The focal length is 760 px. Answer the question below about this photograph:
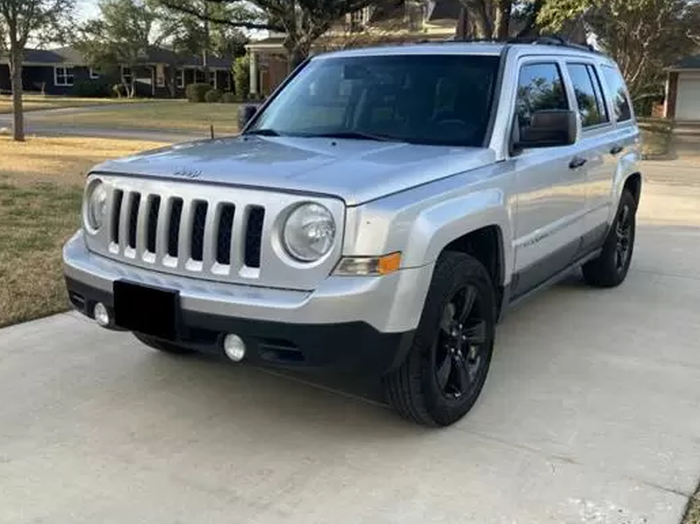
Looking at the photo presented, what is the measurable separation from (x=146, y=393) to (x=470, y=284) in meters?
1.87

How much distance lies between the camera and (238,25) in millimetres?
30770

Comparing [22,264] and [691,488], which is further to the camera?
[22,264]

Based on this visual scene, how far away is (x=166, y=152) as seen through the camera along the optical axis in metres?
4.02

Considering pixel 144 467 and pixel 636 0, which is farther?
pixel 636 0

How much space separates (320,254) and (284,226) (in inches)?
7.5

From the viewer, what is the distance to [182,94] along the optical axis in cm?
6159

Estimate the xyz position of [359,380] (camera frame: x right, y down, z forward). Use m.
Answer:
(0.05, 0.66, 4.28)

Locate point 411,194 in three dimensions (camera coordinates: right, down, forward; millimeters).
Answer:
(270, -297, 3355)

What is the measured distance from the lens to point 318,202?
3.16m

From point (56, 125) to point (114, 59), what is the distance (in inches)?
1261

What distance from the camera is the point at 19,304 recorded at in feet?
18.1

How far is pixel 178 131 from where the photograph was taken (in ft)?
83.6

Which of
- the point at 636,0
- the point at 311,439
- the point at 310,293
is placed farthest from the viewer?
the point at 636,0

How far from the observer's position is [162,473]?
3380 mm

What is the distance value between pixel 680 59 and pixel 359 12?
1421cm

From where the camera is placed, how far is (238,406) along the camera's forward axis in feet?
13.3

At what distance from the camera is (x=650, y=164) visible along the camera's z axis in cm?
1700

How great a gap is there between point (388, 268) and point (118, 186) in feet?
4.78

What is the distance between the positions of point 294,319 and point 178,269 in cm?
65

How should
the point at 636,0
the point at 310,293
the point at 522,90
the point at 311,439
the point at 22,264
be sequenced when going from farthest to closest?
1. the point at 636,0
2. the point at 22,264
3. the point at 522,90
4. the point at 311,439
5. the point at 310,293

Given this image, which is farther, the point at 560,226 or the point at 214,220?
the point at 560,226

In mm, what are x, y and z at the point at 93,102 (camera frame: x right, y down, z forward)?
(-15876, -9879, 47400)
